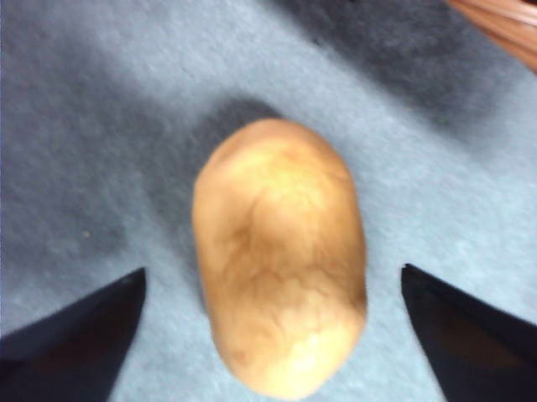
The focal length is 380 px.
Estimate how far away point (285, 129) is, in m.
0.120
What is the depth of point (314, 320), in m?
0.104
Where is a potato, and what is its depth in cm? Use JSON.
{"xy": [282, 260], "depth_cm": 10.6}
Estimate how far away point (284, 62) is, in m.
0.160
